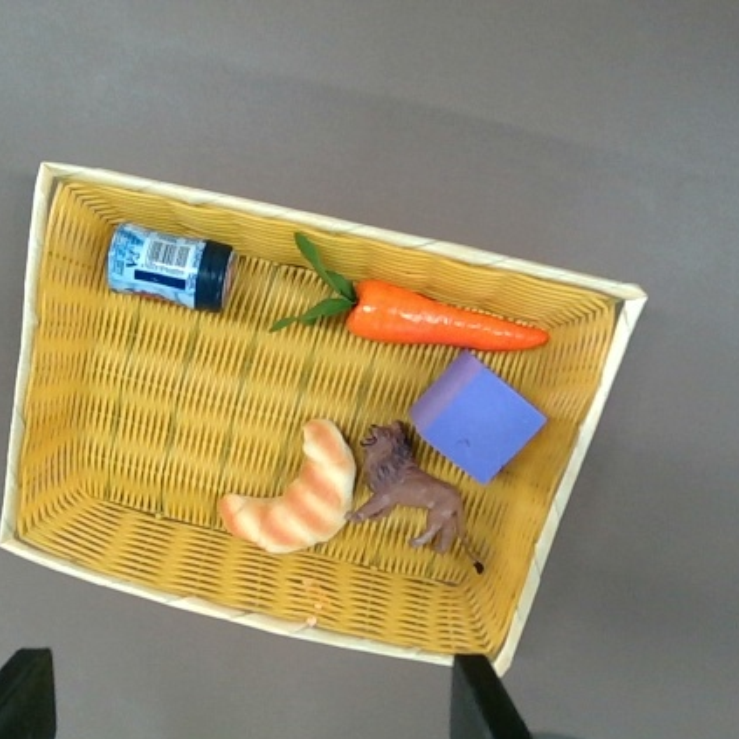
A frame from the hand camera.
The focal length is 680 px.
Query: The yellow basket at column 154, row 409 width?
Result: 377 millimetres
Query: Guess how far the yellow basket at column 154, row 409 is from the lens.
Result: 519 millimetres
